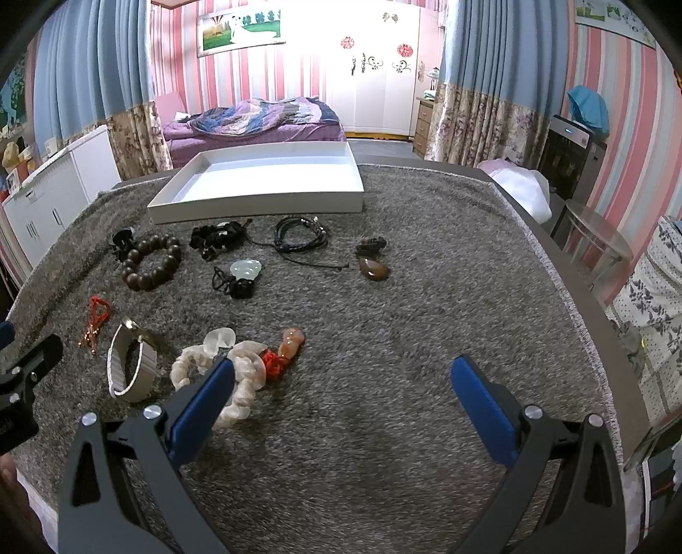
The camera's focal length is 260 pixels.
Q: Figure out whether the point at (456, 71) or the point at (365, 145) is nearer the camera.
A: point at (456, 71)
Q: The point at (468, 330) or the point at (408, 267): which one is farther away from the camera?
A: point at (408, 267)
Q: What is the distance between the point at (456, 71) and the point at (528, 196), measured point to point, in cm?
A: 87.0
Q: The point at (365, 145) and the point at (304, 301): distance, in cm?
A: 335.8
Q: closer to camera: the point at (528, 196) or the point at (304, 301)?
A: point at (304, 301)
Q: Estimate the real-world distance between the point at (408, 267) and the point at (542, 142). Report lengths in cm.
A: 206.5
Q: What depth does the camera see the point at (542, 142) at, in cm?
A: 133.5
